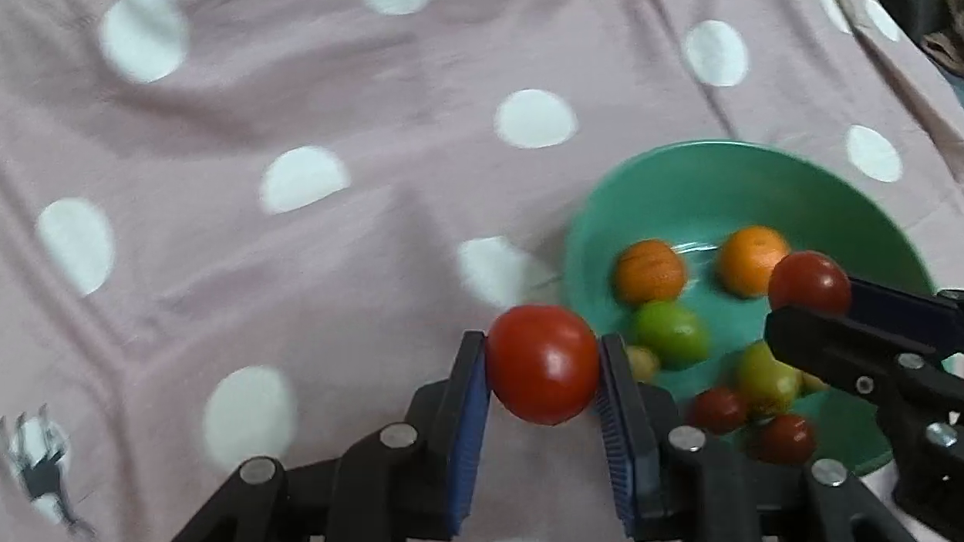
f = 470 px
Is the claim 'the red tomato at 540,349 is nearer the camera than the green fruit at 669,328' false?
No
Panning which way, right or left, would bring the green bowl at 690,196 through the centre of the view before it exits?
Right
